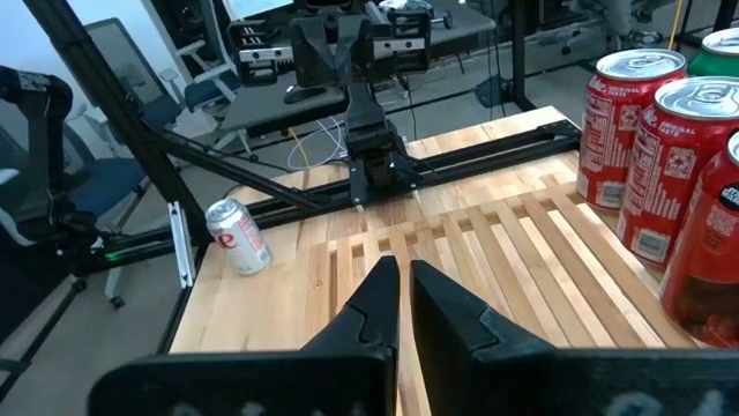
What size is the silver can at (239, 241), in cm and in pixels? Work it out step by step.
True size ~ 13.2 cm
Endpoints: (217, 203), (258, 271)
Size in pixels = sqrt((258 - 217)**2 + (271 - 203)**2) = 79 px
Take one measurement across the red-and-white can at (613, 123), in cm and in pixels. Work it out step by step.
True size ~ 12.7 cm
Endpoints: (579, 193), (651, 49)
Size in pixels = sqrt((651 - 579)**2 + (193 - 49)**2) = 161 px
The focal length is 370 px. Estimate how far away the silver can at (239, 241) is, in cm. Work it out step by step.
Distance = focal length * true size / size in pixels = 370 * 13.2 / 79 = 61.8 cm
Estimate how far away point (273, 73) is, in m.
0.36
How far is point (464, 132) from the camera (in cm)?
83.2
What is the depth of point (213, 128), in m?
3.49
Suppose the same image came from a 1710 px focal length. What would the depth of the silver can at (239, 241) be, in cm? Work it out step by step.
Distance = focal length * true size / size in pixels = 1710 * 13.2 / 79 = 285.7 cm
